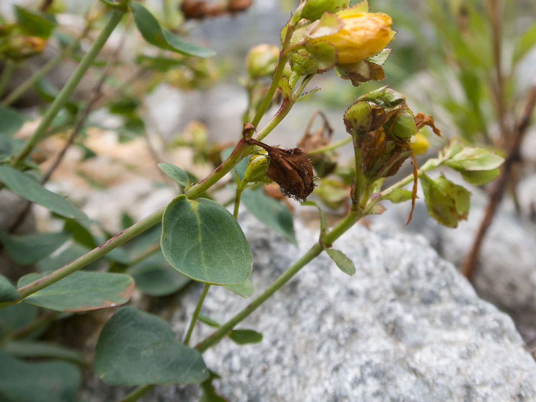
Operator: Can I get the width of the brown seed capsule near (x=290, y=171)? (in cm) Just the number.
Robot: 0.7
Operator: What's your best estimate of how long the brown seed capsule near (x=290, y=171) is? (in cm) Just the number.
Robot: 1.3
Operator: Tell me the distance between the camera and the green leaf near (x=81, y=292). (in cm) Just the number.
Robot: 10.2
